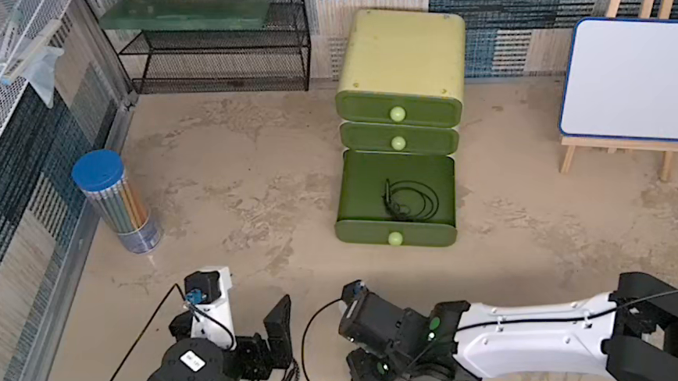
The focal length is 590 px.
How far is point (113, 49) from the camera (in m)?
1.008
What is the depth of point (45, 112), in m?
0.995
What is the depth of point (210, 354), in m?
0.575
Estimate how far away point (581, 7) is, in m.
1.149
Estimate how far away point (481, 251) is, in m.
1.003
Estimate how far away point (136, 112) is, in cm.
119.2
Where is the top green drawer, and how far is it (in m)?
(370, 108), 0.923 m
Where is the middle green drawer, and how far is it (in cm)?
(372, 136), 98.3 cm
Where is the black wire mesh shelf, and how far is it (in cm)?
(229, 25), 95.5 cm
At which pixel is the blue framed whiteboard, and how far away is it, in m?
(635, 78), 0.986 m
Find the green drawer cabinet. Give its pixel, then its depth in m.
(398, 98), 0.925 m
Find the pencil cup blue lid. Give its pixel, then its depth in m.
(101, 175), 0.849 m
